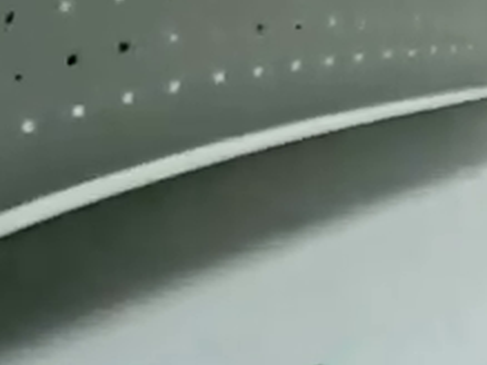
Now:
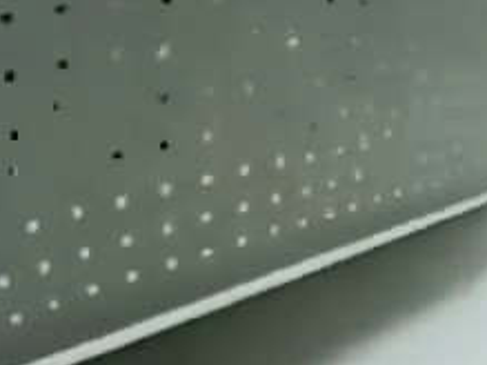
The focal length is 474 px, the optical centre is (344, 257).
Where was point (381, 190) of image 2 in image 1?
[366, 50]
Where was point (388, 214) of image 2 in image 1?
[378, 86]
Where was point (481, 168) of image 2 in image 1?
out of view
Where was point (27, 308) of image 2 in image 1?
out of view
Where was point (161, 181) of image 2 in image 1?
[64, 1]
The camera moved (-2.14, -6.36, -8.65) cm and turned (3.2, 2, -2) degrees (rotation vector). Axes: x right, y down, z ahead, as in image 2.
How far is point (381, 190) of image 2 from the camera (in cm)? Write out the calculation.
In image 1: (366, 50)
Lens distortion: too large to triangulate
Depth ≈ 38.5 cm
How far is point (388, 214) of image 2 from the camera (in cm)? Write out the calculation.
In image 1: (378, 86)
Lens distortion: too large to triangulate
Depth ≈ 41.0 cm
